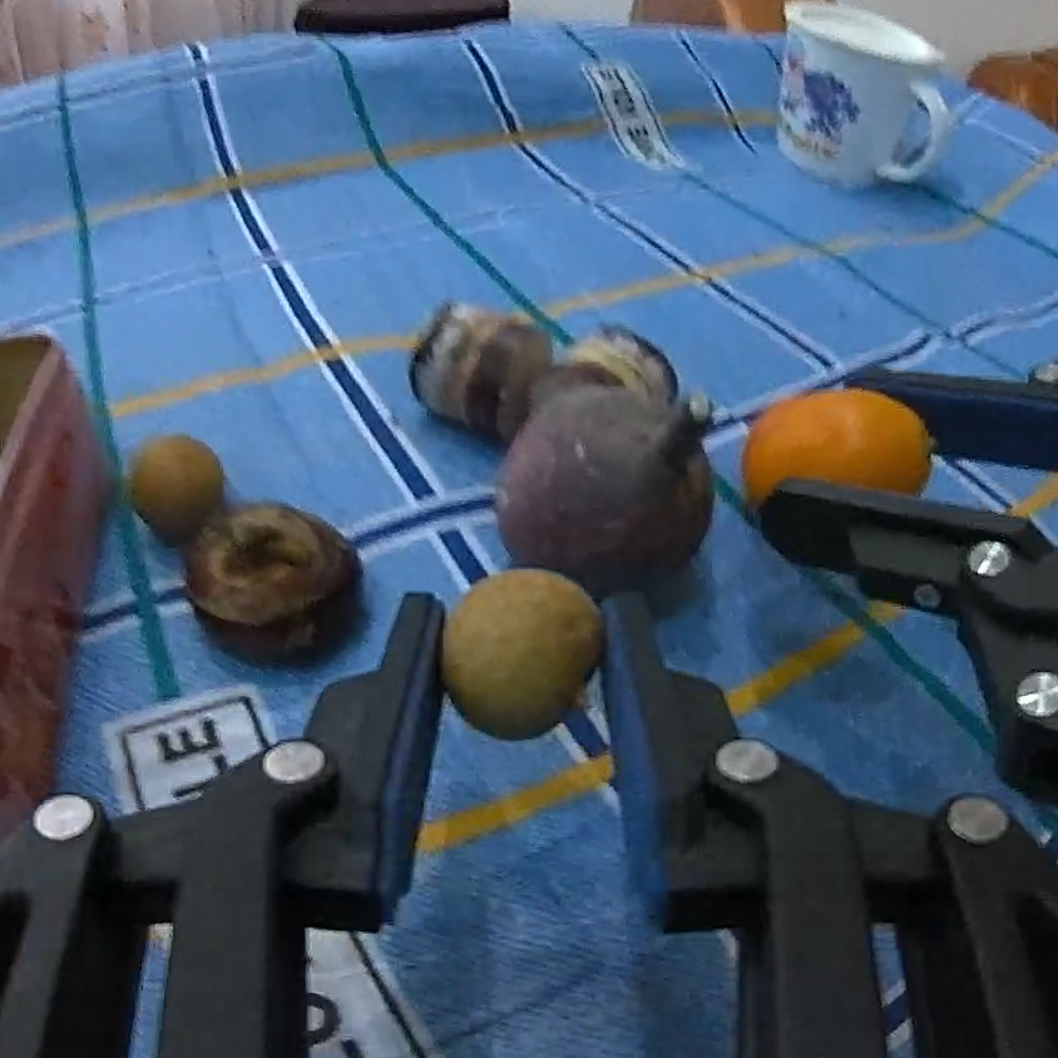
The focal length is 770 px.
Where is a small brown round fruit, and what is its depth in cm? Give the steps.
Location: (523, 651)
Edges: (522, 569), (522, 740)
Size in the image = 740 - 569 = 171 px
Actual size ≈ 2.5 cm
Depth = focal length · actual size / size in the image = 770 · 2.5 / 171 = 11.3 cm
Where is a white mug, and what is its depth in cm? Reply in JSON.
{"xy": [853, 107], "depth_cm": 39.0}
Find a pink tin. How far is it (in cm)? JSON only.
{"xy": [24, 518], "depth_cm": 13.8}
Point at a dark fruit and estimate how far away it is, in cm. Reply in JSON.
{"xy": [276, 576], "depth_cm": 15.4}
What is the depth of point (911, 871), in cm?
6.2
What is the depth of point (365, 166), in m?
0.37
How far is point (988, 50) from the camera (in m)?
2.13
